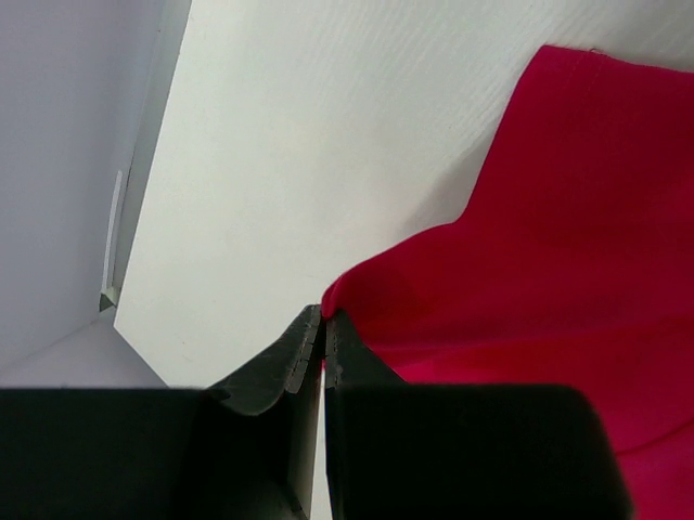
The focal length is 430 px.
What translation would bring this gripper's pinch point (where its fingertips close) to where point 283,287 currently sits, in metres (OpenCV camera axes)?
(-0.032, -0.004, 0.126)

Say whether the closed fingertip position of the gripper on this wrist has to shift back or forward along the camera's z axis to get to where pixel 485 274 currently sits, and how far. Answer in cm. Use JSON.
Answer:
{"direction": "forward", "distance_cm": 2.6}

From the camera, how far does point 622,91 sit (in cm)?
13.9

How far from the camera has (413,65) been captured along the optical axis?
0.174 meters

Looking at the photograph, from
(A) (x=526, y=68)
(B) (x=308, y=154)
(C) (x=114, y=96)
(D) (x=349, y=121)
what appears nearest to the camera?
(A) (x=526, y=68)

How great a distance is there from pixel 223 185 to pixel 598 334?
21.7 centimetres

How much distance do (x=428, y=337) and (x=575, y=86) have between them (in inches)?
4.19

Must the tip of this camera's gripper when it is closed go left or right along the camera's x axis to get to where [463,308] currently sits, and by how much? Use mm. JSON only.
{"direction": "right", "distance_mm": 56}

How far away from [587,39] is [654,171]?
0.050 metres

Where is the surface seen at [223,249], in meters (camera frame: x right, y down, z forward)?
(-0.082, -0.012, 0.293)

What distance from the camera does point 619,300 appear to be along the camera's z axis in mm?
165

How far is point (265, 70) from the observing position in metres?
0.213

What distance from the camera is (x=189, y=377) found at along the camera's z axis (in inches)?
15.95

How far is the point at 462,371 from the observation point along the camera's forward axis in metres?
0.193

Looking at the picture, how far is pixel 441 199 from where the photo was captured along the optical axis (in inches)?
7.54

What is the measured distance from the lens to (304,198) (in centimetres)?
23.5

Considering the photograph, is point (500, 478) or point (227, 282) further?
point (227, 282)

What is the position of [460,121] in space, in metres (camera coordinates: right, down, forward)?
(0.048, -0.060, 0.173)

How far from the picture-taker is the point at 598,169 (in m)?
0.153

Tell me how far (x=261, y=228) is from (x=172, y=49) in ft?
0.375

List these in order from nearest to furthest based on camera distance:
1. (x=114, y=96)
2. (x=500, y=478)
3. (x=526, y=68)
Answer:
1. (x=500, y=478)
2. (x=526, y=68)
3. (x=114, y=96)

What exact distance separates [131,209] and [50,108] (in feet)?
0.344

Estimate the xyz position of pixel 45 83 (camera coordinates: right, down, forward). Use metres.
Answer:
(-0.164, -0.101, 0.232)

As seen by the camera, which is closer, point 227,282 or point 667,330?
point 667,330

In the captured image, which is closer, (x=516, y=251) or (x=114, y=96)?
(x=516, y=251)

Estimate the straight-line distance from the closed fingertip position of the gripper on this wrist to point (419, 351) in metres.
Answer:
0.052

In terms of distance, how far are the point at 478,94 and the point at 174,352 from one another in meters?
0.350
